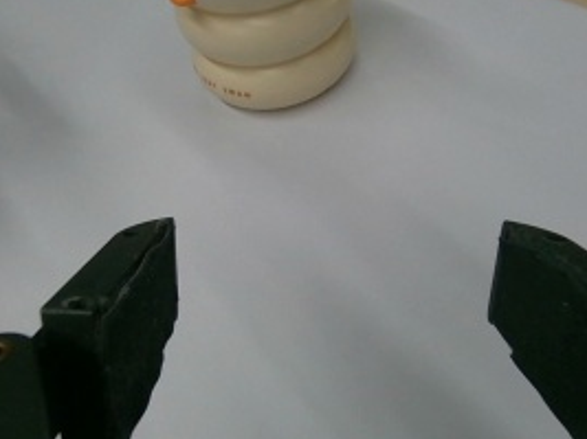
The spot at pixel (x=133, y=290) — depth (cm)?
7.6 centimetres
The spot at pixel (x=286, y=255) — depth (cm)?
23.4 centimetres
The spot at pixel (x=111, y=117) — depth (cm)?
31.6 centimetres
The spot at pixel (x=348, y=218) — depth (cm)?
23.9 centimetres
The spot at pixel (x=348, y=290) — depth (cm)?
21.8 centimetres
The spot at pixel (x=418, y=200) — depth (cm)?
23.8 centimetres
